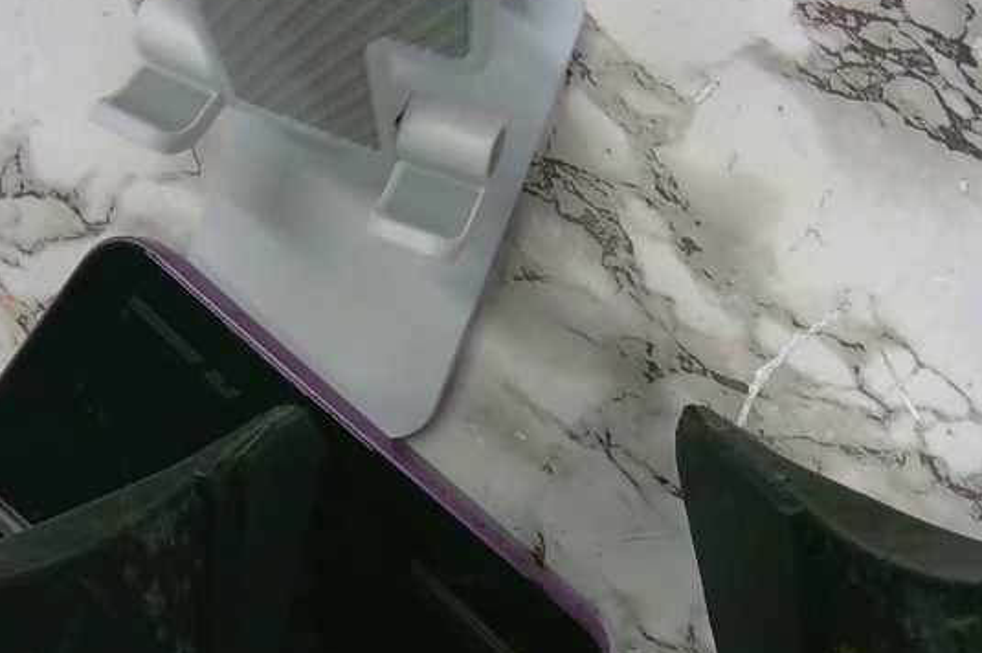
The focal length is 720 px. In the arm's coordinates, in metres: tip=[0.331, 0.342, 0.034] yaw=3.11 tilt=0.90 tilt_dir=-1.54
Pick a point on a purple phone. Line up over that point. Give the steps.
Purple phone: at (434, 646)
Where the gripper would land: (500, 416)
Error right in the picture ~ -0.014 m
Error up in the picture ~ -0.049 m
Picture right, in the arm's axes = (cos(yaw), sin(yaw)) = (cos(3.11), sin(3.11)) = (-1.000, 0.032)
Picture up, in the arm's axes = (-sin(yaw), cos(yaw)) = (-0.032, -1.000)
Move = error right * picture right + error up * picture up = -0.014 * (-1.000, 0.032) + (-0.049) * (-0.032, -1.000) = (0.016, 0.049) m
Target = tip + move = (0.331, 0.342) + (0.016, 0.049) = (0.347, 0.391) m
Distance to move = sqrt(0.016**2 + 0.049**2) = 0.052 m
Lined up before moving (within 0.02 m)? 0.052 >= 0.02, so no
